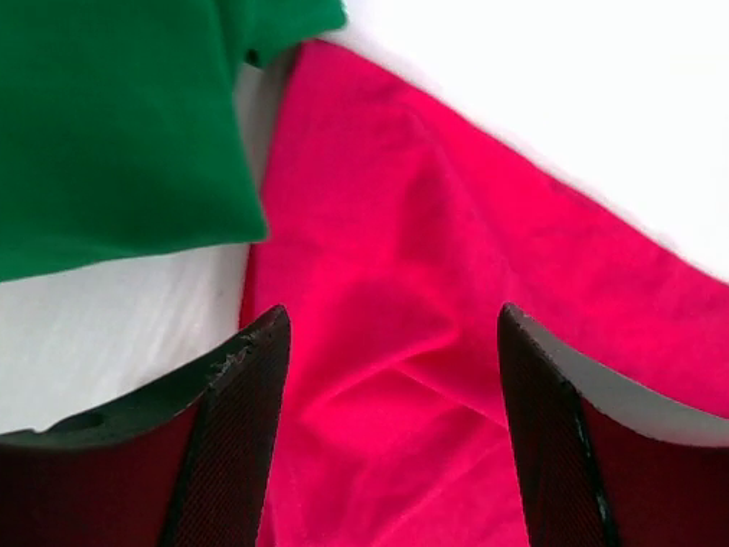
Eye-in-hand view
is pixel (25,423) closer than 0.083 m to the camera No
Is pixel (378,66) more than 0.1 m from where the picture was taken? Yes
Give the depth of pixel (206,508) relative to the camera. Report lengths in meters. 0.091 m
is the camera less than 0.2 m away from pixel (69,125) Yes
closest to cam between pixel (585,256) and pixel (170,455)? Pixel (170,455)
